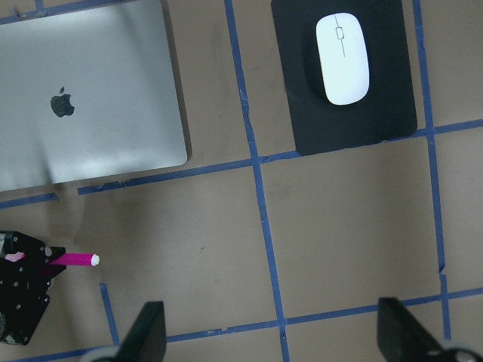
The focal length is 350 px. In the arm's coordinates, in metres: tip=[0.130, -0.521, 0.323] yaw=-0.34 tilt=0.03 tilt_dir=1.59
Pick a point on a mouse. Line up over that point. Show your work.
Mouse: pixel (341, 43)
Where the gripper would land: (256, 205)
Offset right in the image ≈ 0.108 m
Offset up in the image ≈ 0.204 m
Image right, in the arm's axes = (cos(yaw), sin(yaw)) = (cos(-0.34), sin(-0.34)) = (0.943, -0.333)
Image up, in the arm's axes = (-sin(yaw), cos(yaw)) = (0.333, 0.943)
Move = offset right × image right + offset up × image up = 0.108 × (0.943, -0.333) + 0.204 × (0.333, 0.943) = (0.170, 0.156) m
Goal = tip + move = (0.130, -0.521) + (0.170, 0.156) = (0.300, -0.365) m
Length of the move = √(0.170² + 0.156²) = 0.231 m
Lined up to begin with (within 0.02 m)? 0.231 ≥ 0.02, so no
